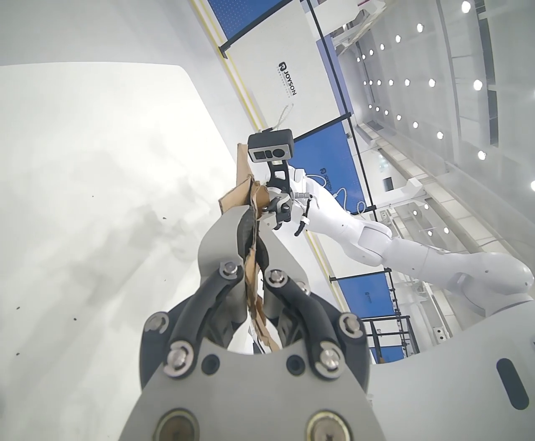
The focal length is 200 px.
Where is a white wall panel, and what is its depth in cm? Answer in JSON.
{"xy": [268, 49], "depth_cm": 226.5}
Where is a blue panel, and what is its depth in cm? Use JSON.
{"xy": [335, 153], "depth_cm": 274.2}
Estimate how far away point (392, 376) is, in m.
0.368
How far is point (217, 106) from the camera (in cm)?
194.4
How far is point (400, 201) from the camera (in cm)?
540.7
